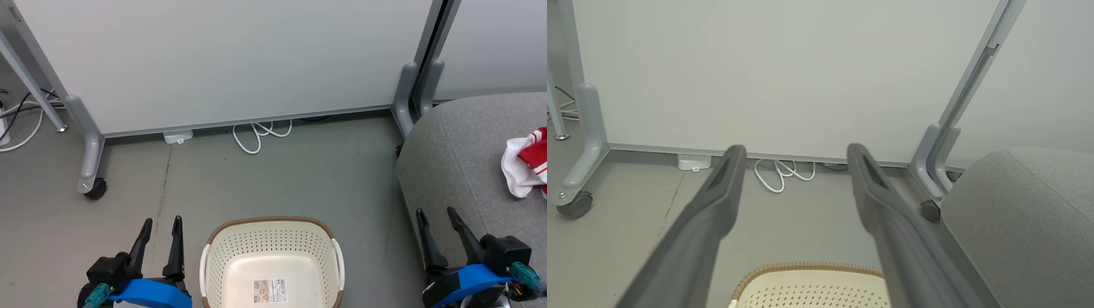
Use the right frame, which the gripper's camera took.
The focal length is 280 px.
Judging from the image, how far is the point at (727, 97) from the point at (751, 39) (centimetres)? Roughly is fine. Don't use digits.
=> Sixteen centimetres
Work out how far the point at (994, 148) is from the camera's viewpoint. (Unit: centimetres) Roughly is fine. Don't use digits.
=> Ninety-nine centimetres
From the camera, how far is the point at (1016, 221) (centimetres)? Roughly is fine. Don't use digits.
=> Fifty-one centimetres
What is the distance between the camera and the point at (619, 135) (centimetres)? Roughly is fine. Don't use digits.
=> Sixty-seven centimetres
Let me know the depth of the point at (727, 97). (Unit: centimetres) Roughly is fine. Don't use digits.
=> Sixty-seven centimetres
